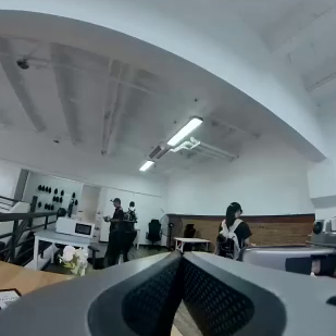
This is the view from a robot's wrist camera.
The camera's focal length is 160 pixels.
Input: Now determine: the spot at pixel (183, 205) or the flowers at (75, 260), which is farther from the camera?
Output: The spot at pixel (183, 205) is deeper.
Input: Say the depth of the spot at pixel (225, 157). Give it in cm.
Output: The depth is 371.1 cm.
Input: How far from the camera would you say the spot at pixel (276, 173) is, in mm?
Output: That's 2607 mm.
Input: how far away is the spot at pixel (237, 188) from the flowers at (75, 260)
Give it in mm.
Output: I get 3405 mm.
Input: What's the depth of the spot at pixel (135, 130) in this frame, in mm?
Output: Close to 4355 mm.
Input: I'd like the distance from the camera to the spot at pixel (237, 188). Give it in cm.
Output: 343.3 cm, roughly.
